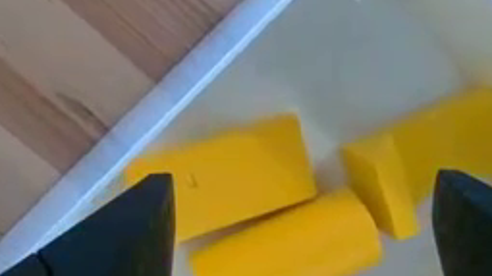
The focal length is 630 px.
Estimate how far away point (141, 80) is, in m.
0.22
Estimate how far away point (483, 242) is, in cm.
8.7
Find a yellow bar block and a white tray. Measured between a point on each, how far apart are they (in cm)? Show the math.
Yellow bar block: pixel (242, 172), depth ~ 21.4 cm
White tray: pixel (375, 27), depth ~ 23.2 cm
Offset in the image plane ~ 7.1 cm
Depth offset = 23.2 - 21.4 = 1.8 cm
Straight-line distance = sqrt(offset in the image plane**2 + depth offset**2) = sqrt(7.1**2 + 1.8**2) = 7.3 cm
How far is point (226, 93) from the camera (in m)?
0.22
